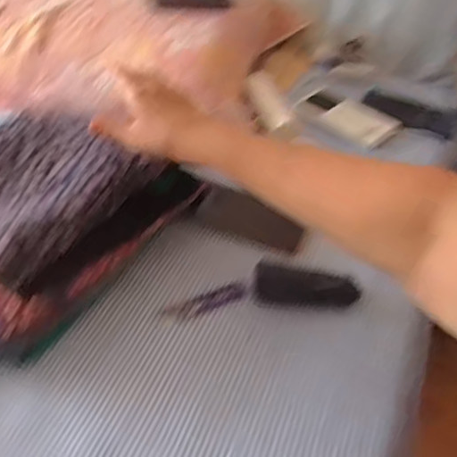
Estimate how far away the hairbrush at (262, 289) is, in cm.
56.0
